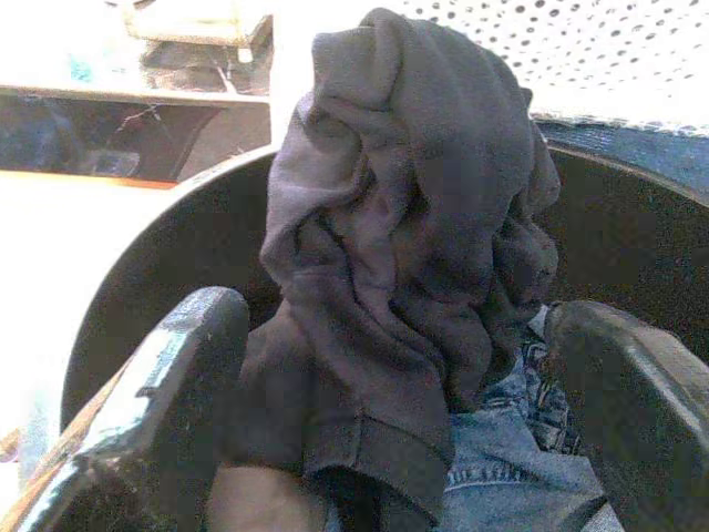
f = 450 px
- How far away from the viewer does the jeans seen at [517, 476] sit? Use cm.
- 26.6 centimetres.
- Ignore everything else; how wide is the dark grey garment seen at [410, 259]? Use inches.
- 6.2 inches.
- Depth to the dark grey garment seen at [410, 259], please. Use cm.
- 22.5 centimetres.
